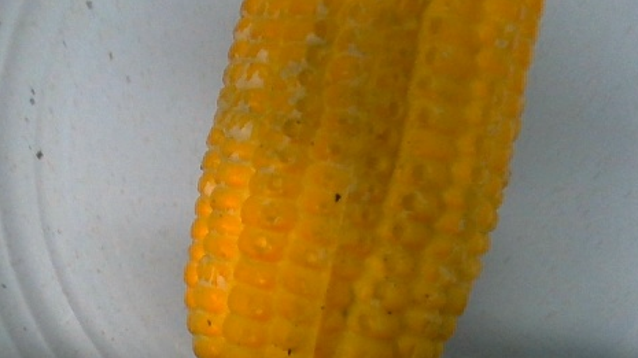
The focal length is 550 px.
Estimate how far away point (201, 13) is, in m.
0.127
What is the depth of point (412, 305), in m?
0.075
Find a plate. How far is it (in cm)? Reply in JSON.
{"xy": [26, 78], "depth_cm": 12.5}
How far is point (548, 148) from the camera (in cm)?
12.7
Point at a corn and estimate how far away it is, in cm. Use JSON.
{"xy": [365, 126], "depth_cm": 7.3}
